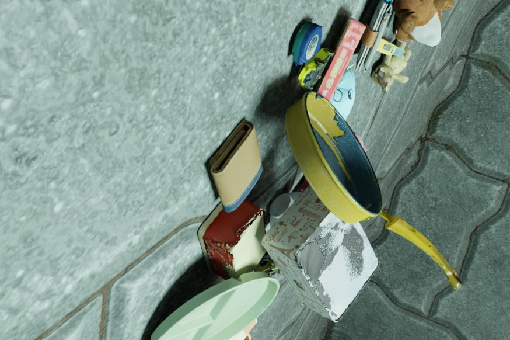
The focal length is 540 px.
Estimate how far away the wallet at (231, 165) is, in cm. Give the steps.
Edge pixels: (245, 119), (227, 212)
True span ≈ 12.6 cm
Span in the image = √((245 − 227)² + (212 − 119)²) = 95 px
Depth = focal length × true span ÷ span in the image = 540 × 12.6 ÷ 95 = 71.6 cm
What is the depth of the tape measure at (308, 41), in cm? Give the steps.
Edge pixels: (309, 21), (299, 65)
True span ≈ 6.1 cm
Span in the image = √((309 − 299)² + (65 − 21)²) = 45 px
Depth = focal length × true span ÷ span in the image = 540 × 6.1 ÷ 45 = 73.2 cm
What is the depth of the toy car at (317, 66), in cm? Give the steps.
Edge pixels: (326, 48), (302, 87)
True span ≈ 6.8 cm
Span in the image = √((326 − 302)² + (87 − 48)²) = 46 px
Depth = focal length × true span ÷ span in the image = 540 × 6.8 ÷ 46 = 79.8 cm
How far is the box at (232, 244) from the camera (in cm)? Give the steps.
Edge pixels: (221, 203), (221, 277)
True span ≈ 11.3 cm
Span in the image = 277 − 203 = 74 px
Depth = focal length × true span ÷ span in the image = 540 × 11.3 ÷ 74 = 82.5 cm
